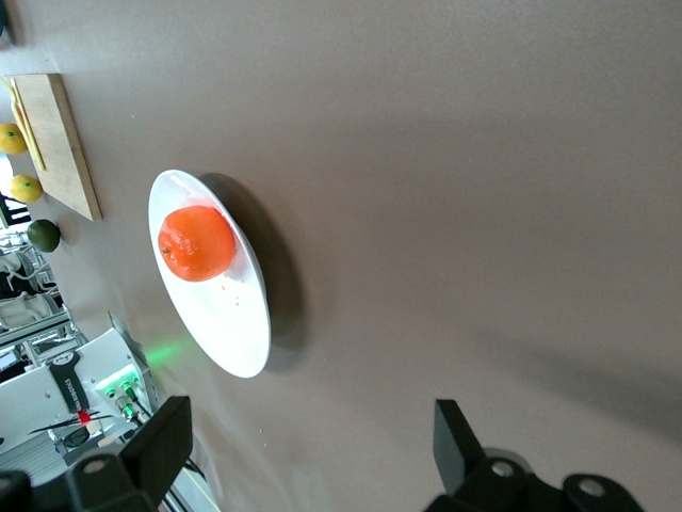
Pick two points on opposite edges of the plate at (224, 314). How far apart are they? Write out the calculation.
Actual size ≈ 21.4 cm
Edge pixels: (161, 174), (260, 370)
Size in pixels = √((260 − 161)² + (370 − 174)²) = 220 px
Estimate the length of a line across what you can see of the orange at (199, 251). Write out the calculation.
Actual size ≈ 7.0 cm
Edge pixels: (185, 208), (208, 279)
Size in pixels = √((208 − 185)² + (279 − 208)²) = 75 px
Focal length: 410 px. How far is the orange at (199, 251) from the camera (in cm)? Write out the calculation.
Distance = focal length × actual size / size in pixels = 410 × 7.0 / 75 = 38.3 cm
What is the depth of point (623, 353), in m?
0.192
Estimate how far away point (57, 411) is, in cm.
80.3
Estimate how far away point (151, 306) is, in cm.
69.2
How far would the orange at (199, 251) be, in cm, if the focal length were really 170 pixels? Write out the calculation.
Distance = focal length × actual size / size in pixels = 170 × 7.0 / 75 = 15.9 cm
